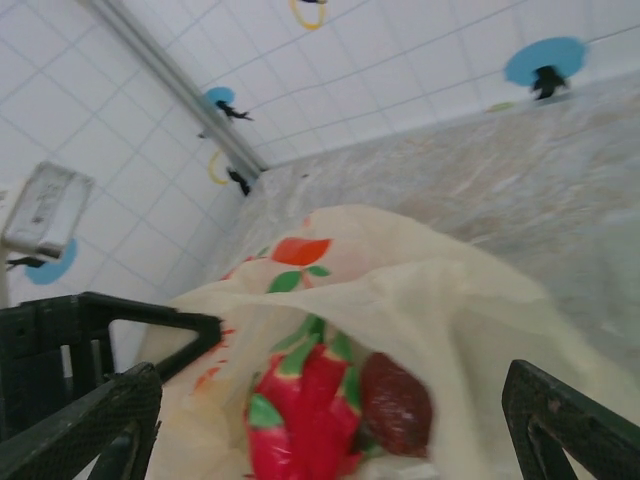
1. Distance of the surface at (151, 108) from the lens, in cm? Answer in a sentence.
It's roughly 70.5 centimeters from the lens.
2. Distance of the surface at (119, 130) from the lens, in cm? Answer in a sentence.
It's roughly 66.1 centimeters from the lens.
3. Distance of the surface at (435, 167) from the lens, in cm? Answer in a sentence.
It's roughly 51.3 centimeters from the lens.
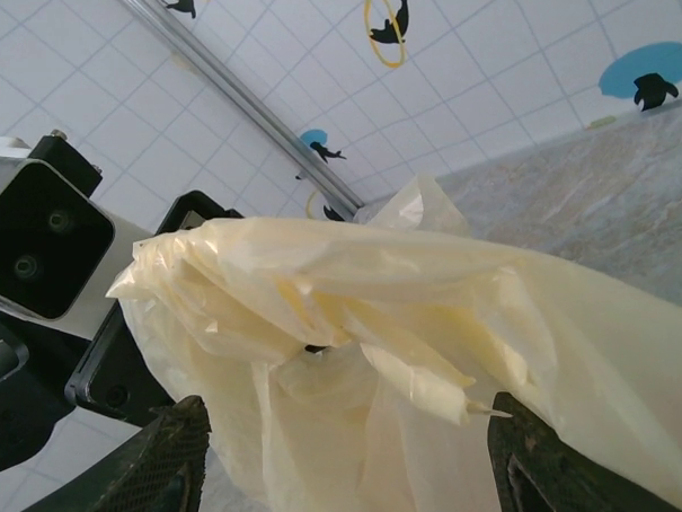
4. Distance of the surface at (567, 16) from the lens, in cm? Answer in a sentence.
It's roughly 48.1 centimeters from the lens.
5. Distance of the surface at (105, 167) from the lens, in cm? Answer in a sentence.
It's roughly 70.0 centimeters from the lens.
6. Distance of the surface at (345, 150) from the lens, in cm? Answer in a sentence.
It's roughly 84.5 centimeters from the lens.
